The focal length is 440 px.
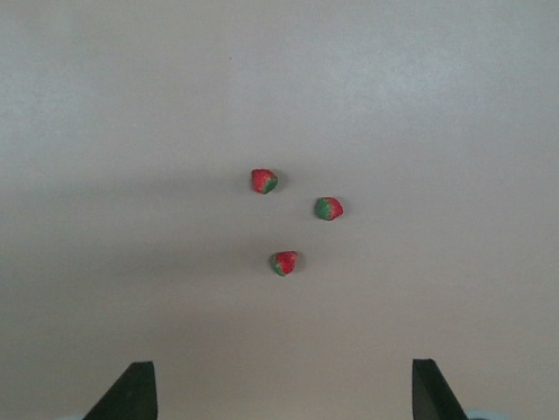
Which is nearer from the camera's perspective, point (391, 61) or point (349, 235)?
point (391, 61)

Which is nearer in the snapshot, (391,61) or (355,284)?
(391,61)

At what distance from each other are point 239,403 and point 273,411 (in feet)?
0.182

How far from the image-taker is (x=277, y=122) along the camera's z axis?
587 mm

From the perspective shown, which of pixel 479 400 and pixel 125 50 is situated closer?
pixel 125 50

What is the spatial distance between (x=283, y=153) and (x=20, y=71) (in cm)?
37.0

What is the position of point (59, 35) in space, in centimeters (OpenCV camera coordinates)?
(-28.9, -22.9, 59.0)

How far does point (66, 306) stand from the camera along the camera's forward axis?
26.54 inches

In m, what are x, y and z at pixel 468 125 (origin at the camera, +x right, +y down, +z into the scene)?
(0.251, -0.112, 0.559)

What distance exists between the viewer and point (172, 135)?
0.604 meters

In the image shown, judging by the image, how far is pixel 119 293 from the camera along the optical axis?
661 mm

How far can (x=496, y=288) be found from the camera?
0.604m

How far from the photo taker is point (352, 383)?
65.6cm

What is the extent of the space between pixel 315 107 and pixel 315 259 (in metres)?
0.213

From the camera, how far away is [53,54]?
23.50 inches

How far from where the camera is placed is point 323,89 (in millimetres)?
570

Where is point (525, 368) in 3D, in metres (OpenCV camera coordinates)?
(0.371, 0.240, 0.626)

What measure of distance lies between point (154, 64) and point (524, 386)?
2.327ft

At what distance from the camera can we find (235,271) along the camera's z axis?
63.9cm

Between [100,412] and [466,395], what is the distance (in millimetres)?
662

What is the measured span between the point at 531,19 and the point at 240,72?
1.242 ft
